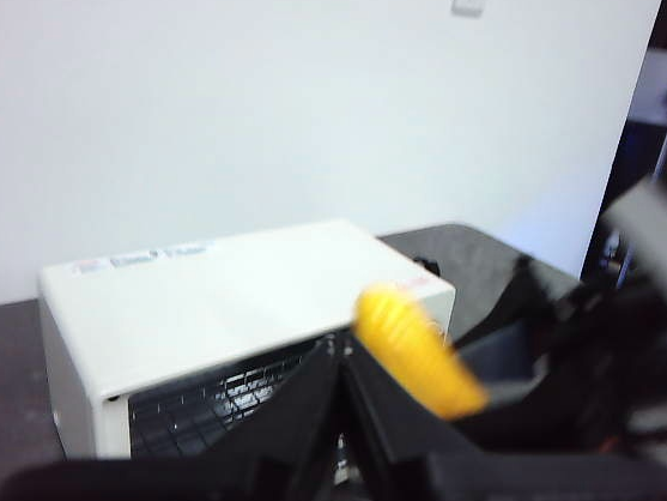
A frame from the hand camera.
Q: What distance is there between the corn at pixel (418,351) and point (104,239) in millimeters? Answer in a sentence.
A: The distance of the corn at pixel (418,351) from point (104,239) is about 696 millimeters.
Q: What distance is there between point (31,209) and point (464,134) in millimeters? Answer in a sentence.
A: The distance of point (31,209) from point (464,134) is about 815 millimeters.
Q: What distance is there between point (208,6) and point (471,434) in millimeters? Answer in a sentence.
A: The distance of point (208,6) from point (471,434) is about 707 millimeters.
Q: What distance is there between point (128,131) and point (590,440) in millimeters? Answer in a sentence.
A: The distance of point (128,131) from point (590,440) is about 716 millimeters.
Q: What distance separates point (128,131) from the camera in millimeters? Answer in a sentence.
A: Along the camera's viewing axis, point (128,131) is 782 millimeters out.
